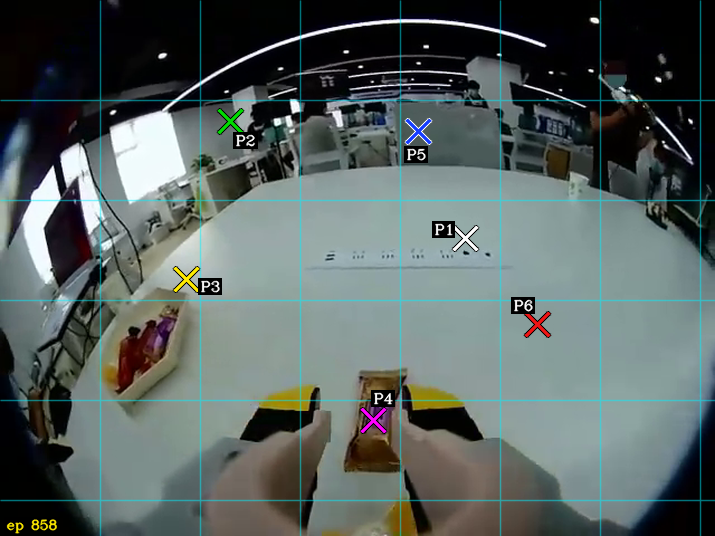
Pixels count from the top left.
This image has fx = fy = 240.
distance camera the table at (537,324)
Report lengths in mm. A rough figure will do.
200
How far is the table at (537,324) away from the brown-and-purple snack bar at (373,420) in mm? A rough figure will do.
197
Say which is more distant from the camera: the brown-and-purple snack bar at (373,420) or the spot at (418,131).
spot at (418,131)
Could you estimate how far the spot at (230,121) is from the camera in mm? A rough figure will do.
4528
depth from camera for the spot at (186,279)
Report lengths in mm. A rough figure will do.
367
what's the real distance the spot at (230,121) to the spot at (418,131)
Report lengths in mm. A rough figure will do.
6360
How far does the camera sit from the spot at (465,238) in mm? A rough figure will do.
351
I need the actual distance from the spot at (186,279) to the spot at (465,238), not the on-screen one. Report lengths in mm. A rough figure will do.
511
